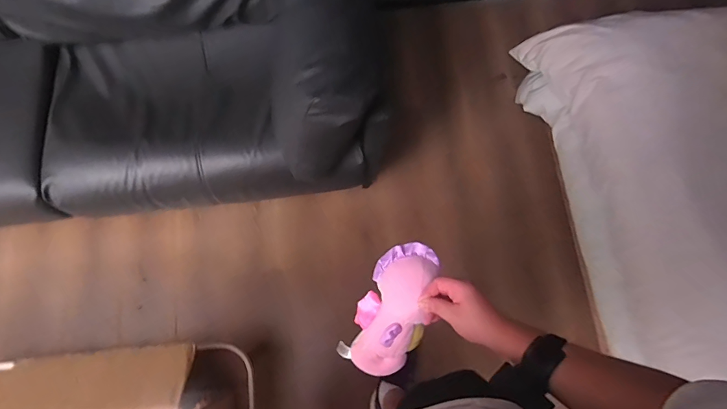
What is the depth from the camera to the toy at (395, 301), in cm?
68.1
